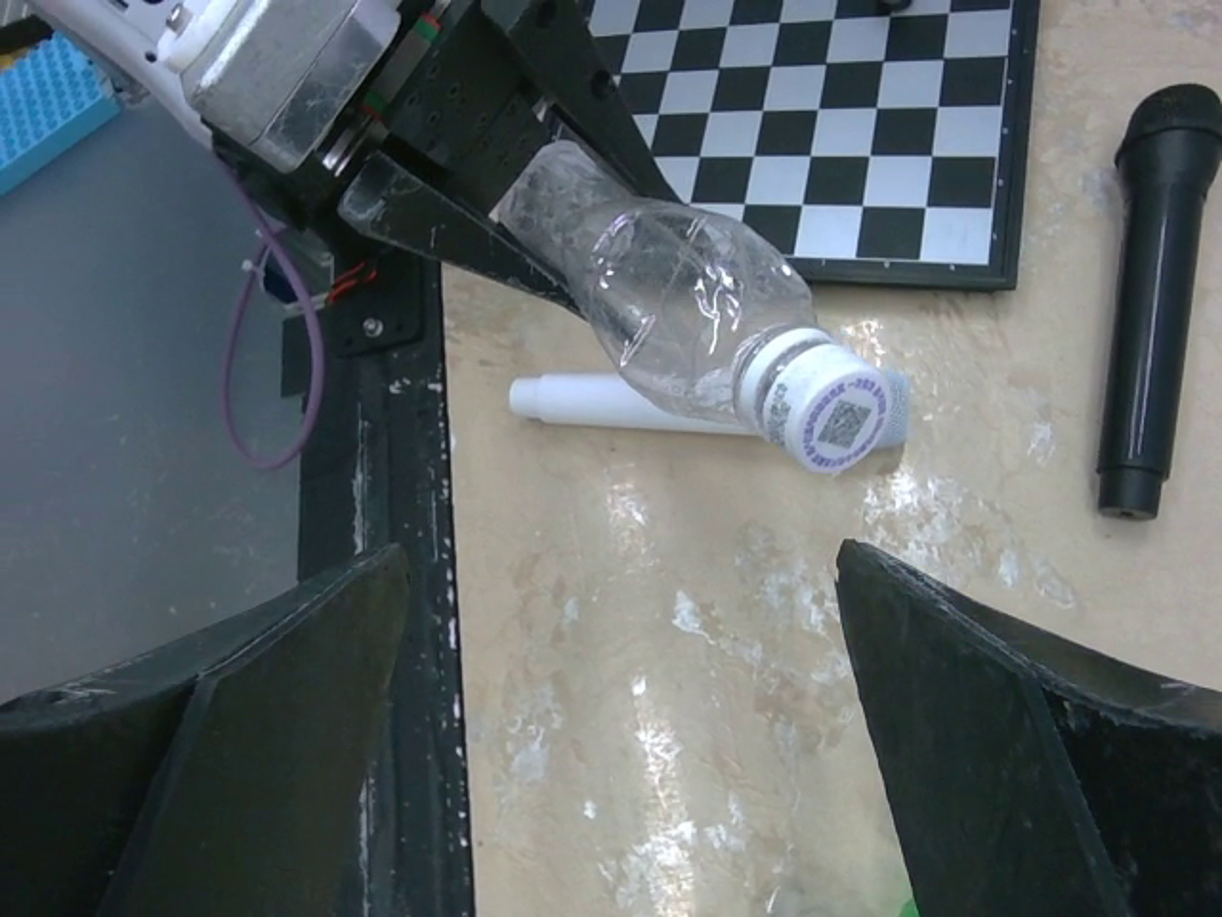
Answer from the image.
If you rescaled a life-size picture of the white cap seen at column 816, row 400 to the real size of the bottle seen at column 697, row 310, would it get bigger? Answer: Yes.
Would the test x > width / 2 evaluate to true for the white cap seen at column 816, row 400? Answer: Yes.
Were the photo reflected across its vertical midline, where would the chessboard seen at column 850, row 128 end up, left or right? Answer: Left.
